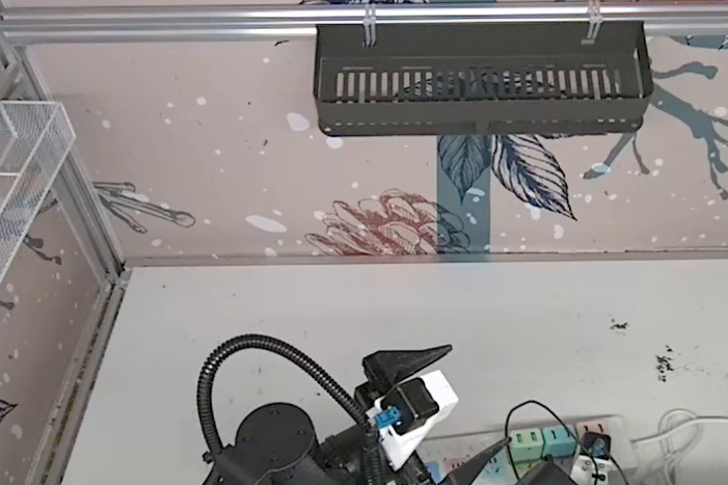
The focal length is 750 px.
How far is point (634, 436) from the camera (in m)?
1.005
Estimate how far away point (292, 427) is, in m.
0.547
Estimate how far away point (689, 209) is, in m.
1.220
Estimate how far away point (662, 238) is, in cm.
125.6
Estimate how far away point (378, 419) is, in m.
0.544
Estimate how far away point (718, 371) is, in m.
1.082
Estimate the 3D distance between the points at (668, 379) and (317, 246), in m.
0.601
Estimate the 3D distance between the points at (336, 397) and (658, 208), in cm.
83.4
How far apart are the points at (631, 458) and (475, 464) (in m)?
0.414
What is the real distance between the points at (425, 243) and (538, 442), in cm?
45.5
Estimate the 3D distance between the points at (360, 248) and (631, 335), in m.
0.464
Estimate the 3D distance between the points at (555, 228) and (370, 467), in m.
0.732
